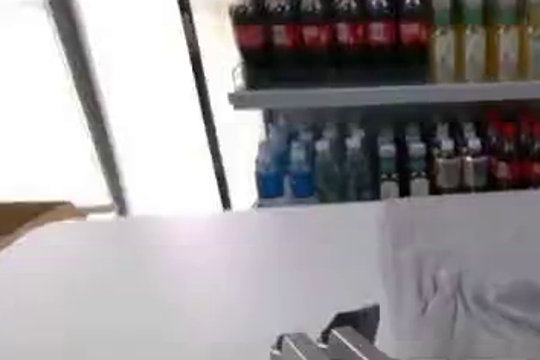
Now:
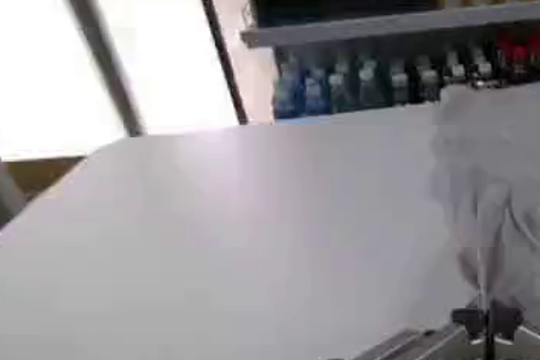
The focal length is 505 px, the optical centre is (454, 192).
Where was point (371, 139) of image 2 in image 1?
[337, 240]
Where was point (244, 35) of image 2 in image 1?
[232, 97]
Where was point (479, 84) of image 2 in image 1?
[468, 160]
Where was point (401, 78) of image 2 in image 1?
[390, 149]
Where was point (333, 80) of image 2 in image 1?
[319, 145]
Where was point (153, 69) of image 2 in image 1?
[140, 119]
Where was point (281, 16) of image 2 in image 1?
[272, 80]
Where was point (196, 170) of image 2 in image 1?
[136, 266]
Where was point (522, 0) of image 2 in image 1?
[514, 80]
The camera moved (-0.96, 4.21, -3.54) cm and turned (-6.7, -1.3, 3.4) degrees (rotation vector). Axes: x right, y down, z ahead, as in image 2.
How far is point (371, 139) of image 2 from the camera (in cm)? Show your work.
Same point in image 1: (337, 240)
Lens distortion: small
Corrected for the turn = (337, 240) rotated by (6.7, 1.3, -3.4) degrees = (351, 187)
Disparity in y = 187 - 139 = 48 px
Pixels from centre = 187 - 192 = -5 px
Depth = (focal length · move down - pixels from centre · move ahead) / disparity = (505 · 4.21 - (-5) · (-3.54)) / 48 = (2126.05 - 17.7) / 48 = 2108.35 / 48 = 43.9 cm
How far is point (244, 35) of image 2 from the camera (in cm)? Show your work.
Same point in image 1: (232, 97)
Lens distortion: small
Corrected for the turn = (232, 97) rotated by (6.7, 1.3, -3.4) degrees = (233, 49)
Disparity in y = 49 - 35 = 14 px
Pixels from centre = 49 - 192 = -143 px
Depth = (focal length · move down - pixels from centre · move ahead) / disparity = (505 · 4.21 - (-143) · (-3.54)) / 14 = (2126.05 - 506.22) / 14 = 1619.83 / 14 = 115.7 cm
